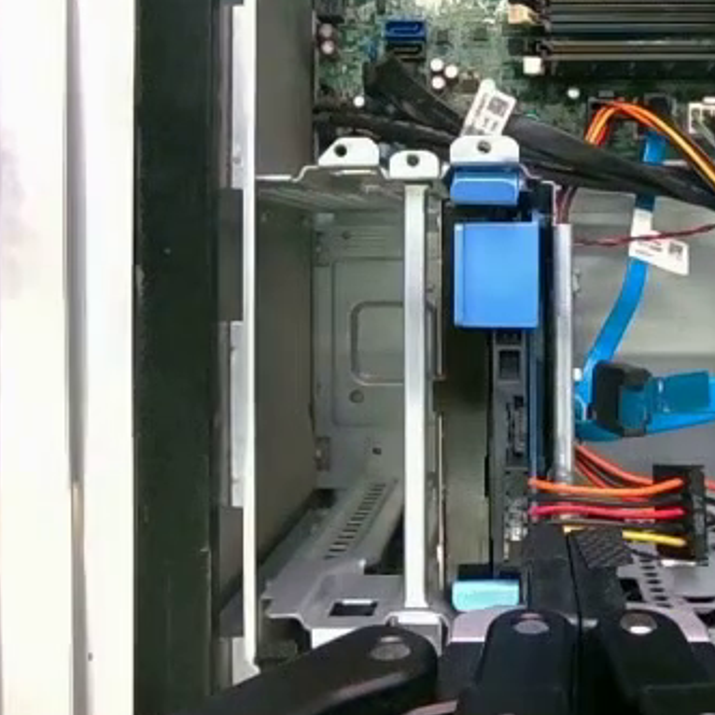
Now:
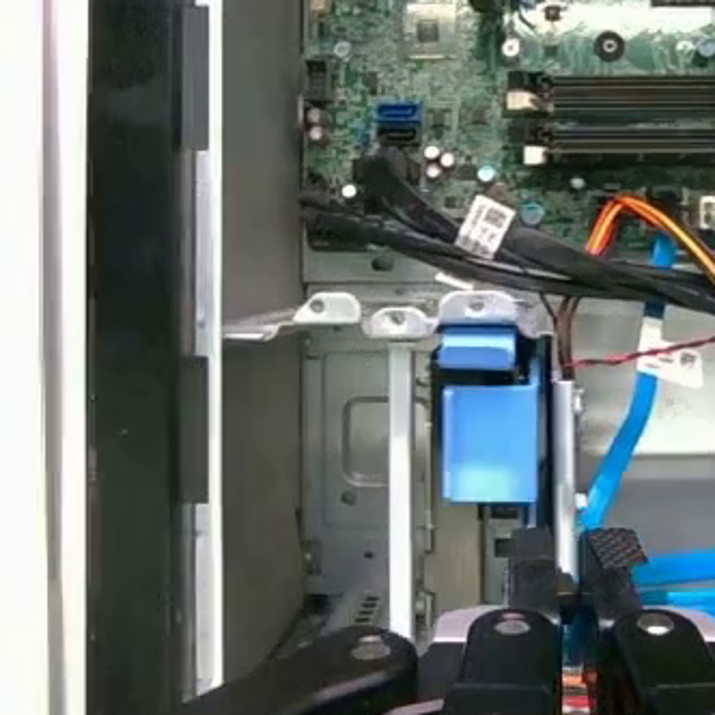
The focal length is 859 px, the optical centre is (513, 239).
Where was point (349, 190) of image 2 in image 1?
[359, 101]
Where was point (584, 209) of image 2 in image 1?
[579, 120]
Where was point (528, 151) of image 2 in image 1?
[527, 61]
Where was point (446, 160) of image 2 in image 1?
[450, 72]
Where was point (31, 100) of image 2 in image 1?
[55, 23]
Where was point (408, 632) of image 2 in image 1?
[421, 447]
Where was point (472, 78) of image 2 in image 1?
out of view
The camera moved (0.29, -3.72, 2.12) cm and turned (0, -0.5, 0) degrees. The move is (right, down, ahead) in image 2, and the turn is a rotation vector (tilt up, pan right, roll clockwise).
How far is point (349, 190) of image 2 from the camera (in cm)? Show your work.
Same point in image 1: (359, 101)
Lens distortion: small
Corrected for the turn = (359, 101) rotated by (0, 0.5, 0) degrees = (367, 101)
Shift in y = 101 - 190 = -89 px
Pixels from centre = 101 - 239 = -138 px
Depth = (focal length * move down - pixels from centre * move ahead) / shift = (859 * (-3.72) - (-138) * 2.12) / (-89) = (-3195.48 - (-292.56)) / (-89) = -2902.92 / (-89) = 32.6 cm
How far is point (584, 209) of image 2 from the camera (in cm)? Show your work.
Same point in image 1: (579, 120)
Lens distortion: small
Corrected for the turn = (579, 120) rotated by (0, 0.5, 0) degrees = (587, 120)
Shift in y = 120 - 209 = -89 px
Pixels from centre = 120 - 239 = -119 px
Depth = (focal length * move down - pixels from centre * move ahead) / shift = (859 * (-3.72) - (-119) * 2.12) / (-89) = (-3195.48 - (-252.28)) / (-89) = -2943.2 / (-89) = 33.1 cm
